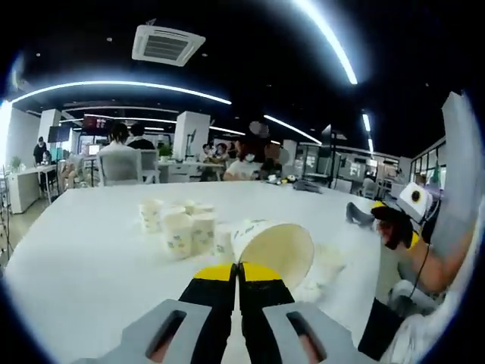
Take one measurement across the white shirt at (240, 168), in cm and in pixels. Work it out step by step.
Actual size ≈ 33.4 cm
Edge pixels: (229, 166), (255, 171)
Size in the image = sqrt((255 - 229)^2 + (171 - 166)^2) = 26 px
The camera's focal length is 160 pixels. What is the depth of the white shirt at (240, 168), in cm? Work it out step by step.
Distance = focal length * actual size / size in the image = 160 * 33.4 / 26 = 205.5 cm
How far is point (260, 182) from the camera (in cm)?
150.3
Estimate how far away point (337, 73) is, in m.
1.77
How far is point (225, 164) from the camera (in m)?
3.30
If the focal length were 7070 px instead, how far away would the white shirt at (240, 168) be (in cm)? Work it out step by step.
Distance = focal length * actual size / size in the image = 7070 * 33.4 / 26 = 9082.2 cm
